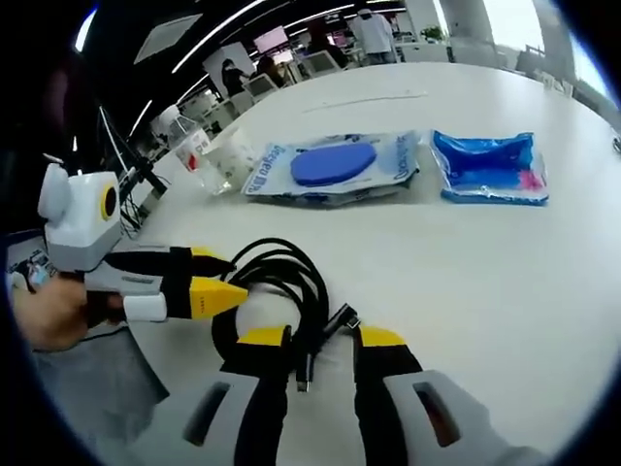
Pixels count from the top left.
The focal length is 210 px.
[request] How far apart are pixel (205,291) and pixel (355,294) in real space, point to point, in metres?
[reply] ~0.104 metres.
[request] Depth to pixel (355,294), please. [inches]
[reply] ~5.4 inches.
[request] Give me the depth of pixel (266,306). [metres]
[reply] ~0.157 metres.
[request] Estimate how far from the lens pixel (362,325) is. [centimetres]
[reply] ~12.3 centimetres.
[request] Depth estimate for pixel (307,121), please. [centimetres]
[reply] ~37.5 centimetres.
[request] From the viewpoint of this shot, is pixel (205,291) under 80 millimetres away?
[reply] Nope.
